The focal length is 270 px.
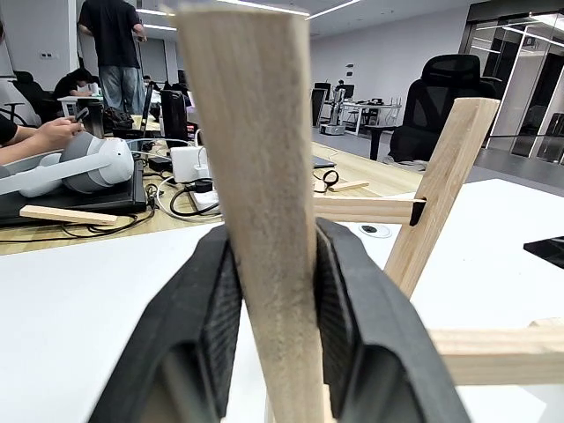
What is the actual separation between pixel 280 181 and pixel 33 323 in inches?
13.24

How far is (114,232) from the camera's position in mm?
438

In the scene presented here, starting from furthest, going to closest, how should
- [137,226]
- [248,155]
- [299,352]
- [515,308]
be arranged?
[137,226] > [515,308] > [299,352] > [248,155]

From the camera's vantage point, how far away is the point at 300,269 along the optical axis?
0.072 metres

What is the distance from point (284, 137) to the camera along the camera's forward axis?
61 millimetres

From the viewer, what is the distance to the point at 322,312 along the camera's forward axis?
73mm

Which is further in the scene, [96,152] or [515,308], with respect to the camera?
[96,152]

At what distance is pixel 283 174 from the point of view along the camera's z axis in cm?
6.4

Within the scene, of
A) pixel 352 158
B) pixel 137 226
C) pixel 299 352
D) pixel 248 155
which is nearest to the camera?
pixel 248 155

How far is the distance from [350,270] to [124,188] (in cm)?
59.5

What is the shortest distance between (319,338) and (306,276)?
2.6cm

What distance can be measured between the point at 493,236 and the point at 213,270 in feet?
1.889

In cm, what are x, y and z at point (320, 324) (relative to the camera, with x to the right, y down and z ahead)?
(1.2, 3.1, 7.7)

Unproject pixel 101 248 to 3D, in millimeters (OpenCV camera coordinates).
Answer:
(-259, 44, 387)

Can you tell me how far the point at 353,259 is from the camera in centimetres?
6.7

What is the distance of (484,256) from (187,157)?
0.587 meters

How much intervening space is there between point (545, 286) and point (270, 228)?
46.7cm

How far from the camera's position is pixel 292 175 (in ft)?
0.211

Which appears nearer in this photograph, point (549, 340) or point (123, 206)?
point (549, 340)

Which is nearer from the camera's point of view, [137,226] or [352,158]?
[137,226]

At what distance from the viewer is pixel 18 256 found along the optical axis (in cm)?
36.4

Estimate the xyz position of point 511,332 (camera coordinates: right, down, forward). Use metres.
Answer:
(0.101, 0.050, 0.116)

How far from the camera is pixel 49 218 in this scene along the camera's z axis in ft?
1.409
